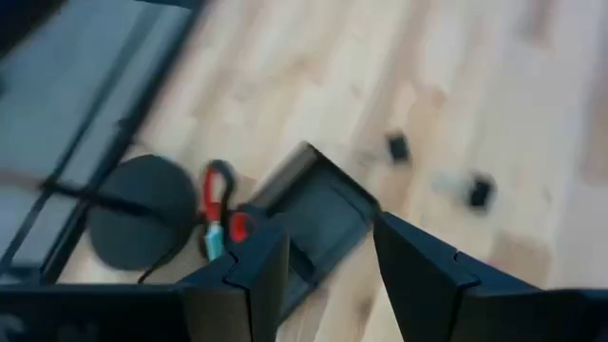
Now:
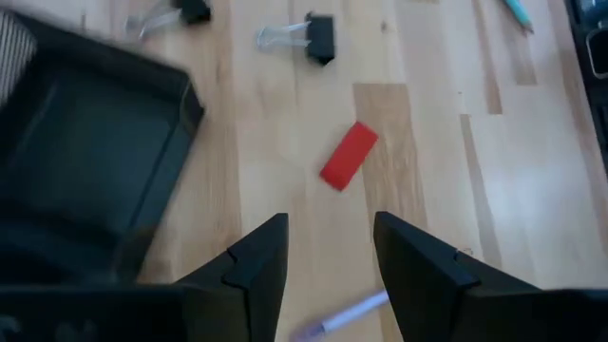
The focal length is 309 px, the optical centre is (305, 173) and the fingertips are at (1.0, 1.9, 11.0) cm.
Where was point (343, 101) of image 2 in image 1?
[483, 240]
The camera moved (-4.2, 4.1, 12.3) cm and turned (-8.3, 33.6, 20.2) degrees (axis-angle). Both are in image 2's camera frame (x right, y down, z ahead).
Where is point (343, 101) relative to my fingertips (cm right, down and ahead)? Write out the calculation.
In image 1: (483, 240)
Lens distortion: small
Corrected for the turn = (483, 240) rotated by (8.3, -33.6, -20.2) degrees = (290, 162)
Shift in y = 162 - 101 = 61 px
Pixels from centre = 162 - 173 = -11 px
Depth = (focal length * move down - pixels from centre * move ahead) / shift = (309 * 4.1 - (-11) * 12.3) / 61 = (1266.9 - (-135.3)) / 61 = 1402.2 / 61 = 23.0 cm
Right of the camera = (x - centre x) * depth / focal length = (343 - 305) * 23.0 / 309 = 2.8 cm
Down from the camera = (y - centre y) * depth / focal length = (101 - 173) * 23.0 / 309 = -5.4 cm
Offset = (right, down, depth) - fingertips = (2.8, -5.4, 23.0) - (1.0, 1.9, 11.0) = (1.8, -7.3, 12.0) cm
Between the fingers? no
